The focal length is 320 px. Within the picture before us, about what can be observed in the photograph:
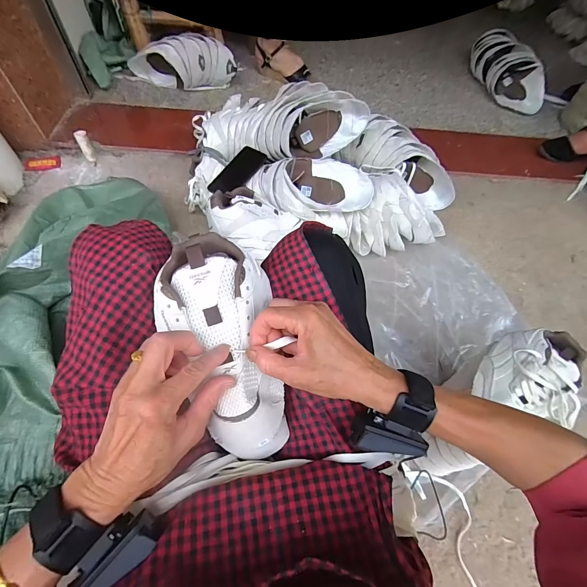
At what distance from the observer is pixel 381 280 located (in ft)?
2.725

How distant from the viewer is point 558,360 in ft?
1.761

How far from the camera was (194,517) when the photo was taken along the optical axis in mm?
277

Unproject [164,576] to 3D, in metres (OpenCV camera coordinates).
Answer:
(-0.096, 0.211, 0.240)

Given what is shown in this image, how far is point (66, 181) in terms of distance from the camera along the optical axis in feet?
3.051

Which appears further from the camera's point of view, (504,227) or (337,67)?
(337,67)

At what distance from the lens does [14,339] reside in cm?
42.6

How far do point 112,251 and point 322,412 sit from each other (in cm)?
28.4

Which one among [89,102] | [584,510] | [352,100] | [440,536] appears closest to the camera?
[584,510]

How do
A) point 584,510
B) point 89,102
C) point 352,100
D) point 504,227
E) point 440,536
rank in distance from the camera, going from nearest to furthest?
point 584,510 → point 440,536 → point 352,100 → point 504,227 → point 89,102

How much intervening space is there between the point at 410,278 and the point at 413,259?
0.062 metres

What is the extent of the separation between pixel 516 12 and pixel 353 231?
1.584 m

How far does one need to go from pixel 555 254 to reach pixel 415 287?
41.6 cm

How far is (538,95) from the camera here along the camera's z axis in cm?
110.7

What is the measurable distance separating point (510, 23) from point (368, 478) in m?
2.113

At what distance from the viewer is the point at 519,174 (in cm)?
98.7

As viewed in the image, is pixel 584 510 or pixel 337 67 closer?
pixel 584 510

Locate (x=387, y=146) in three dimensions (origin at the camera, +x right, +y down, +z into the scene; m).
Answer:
(0.245, -0.385, 0.842)

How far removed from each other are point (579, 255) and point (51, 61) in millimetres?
1572

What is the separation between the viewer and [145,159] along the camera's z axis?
93.4cm

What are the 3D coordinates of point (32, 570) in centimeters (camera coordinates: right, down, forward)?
(-18.0, 19.2, 22.3)

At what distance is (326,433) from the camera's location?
339 mm

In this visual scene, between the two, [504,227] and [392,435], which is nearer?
[392,435]
